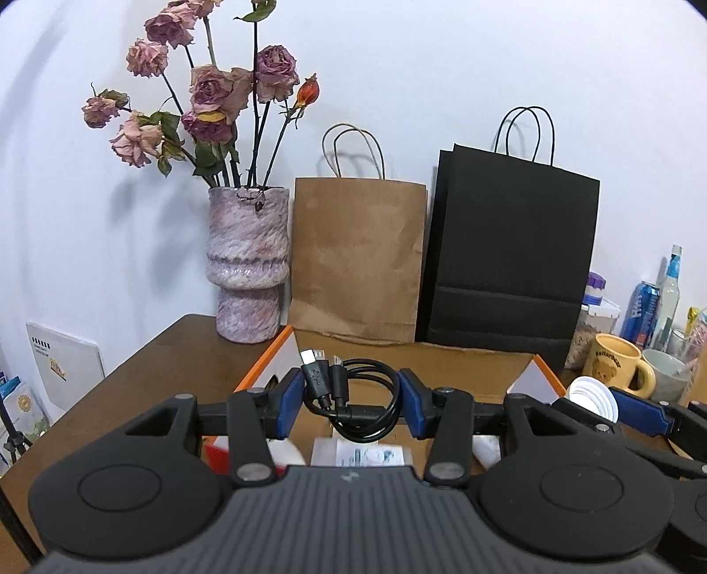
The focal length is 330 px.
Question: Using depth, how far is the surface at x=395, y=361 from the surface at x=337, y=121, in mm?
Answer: Around 392 millimetres, point to point.

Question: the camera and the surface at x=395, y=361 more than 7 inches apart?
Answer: Yes.

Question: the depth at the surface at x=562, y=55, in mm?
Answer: It's roughly 408 millimetres from the lens.

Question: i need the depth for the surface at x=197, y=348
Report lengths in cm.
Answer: About 47.1 centimetres.

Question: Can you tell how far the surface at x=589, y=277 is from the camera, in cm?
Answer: It's roughly 44.3 centimetres from the lens.

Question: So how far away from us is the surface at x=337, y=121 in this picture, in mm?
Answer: Close to 497 millimetres.

